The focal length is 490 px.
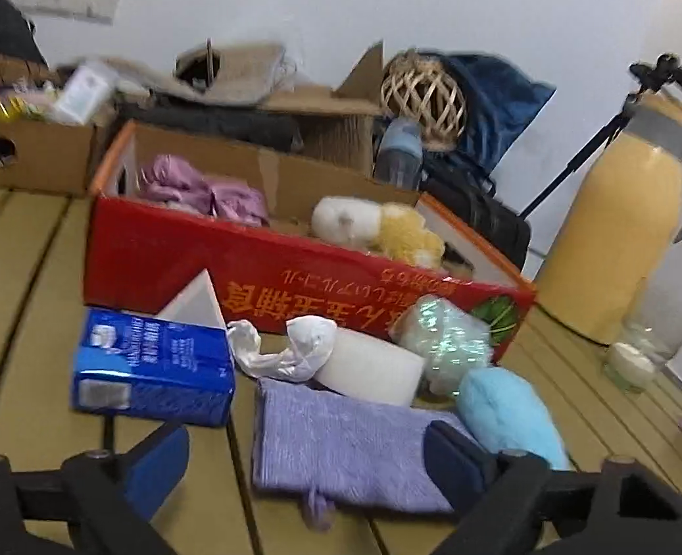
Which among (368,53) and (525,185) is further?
(525,185)

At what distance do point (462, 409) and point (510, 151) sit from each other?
111.7cm

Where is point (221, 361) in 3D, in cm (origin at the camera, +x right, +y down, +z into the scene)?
(-5.5, 3.9, 22.1)

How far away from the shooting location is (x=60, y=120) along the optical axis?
35.8 cm

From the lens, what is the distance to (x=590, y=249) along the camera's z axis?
517mm

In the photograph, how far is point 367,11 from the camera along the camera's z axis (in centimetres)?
94.2

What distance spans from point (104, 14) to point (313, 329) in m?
0.885

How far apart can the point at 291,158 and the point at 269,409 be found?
327 millimetres

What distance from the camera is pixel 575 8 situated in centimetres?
107.4

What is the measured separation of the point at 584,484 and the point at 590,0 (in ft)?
4.701

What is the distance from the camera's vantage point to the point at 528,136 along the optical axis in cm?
121.1

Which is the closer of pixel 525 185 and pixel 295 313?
pixel 295 313

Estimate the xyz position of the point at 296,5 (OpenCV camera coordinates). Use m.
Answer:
(-0.081, -0.557, 0.892)

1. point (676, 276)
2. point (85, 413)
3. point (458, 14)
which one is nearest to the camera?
point (85, 413)

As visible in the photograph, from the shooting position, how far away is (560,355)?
1.495 ft

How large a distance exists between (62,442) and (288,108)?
19.06 inches

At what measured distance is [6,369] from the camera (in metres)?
0.194

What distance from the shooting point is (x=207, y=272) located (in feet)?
0.848

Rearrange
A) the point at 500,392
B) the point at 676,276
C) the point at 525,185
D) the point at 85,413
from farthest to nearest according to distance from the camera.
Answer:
the point at 676,276 → the point at 525,185 → the point at 500,392 → the point at 85,413

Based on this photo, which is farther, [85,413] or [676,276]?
[676,276]

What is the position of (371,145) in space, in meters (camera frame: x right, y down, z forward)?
(0.045, -0.192, 0.697)

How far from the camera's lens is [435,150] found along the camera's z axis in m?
0.947

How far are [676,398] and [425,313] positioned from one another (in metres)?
0.421
